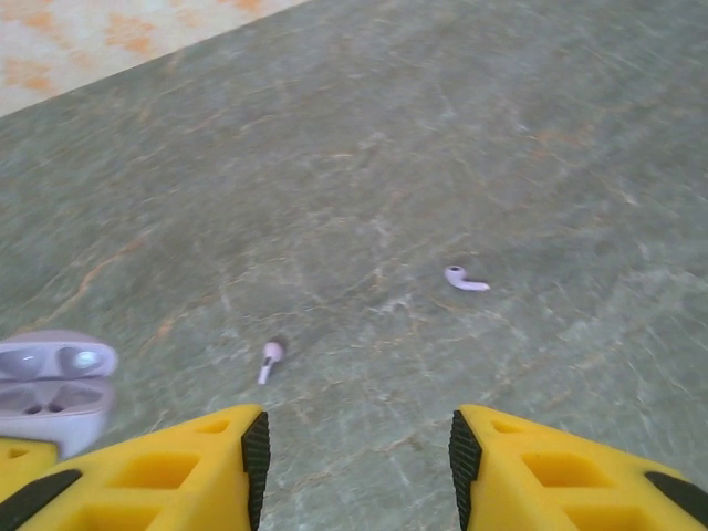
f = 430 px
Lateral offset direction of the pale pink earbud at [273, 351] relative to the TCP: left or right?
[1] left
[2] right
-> 1
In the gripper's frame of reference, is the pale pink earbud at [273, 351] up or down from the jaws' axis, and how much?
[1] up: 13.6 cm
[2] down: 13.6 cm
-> 2
